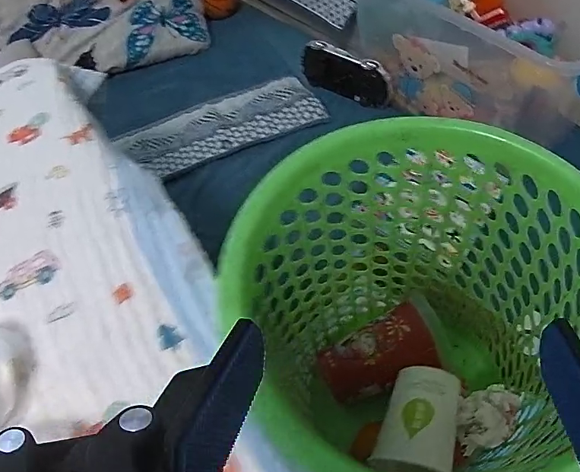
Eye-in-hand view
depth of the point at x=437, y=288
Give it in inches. 17.8 in
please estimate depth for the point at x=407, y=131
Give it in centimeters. 33.0 cm
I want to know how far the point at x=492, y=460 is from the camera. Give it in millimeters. 307 mm
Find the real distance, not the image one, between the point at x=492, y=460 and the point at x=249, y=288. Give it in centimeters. 22.7 cm
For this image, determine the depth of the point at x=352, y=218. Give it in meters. 0.375 m
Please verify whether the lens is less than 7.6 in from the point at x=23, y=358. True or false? false
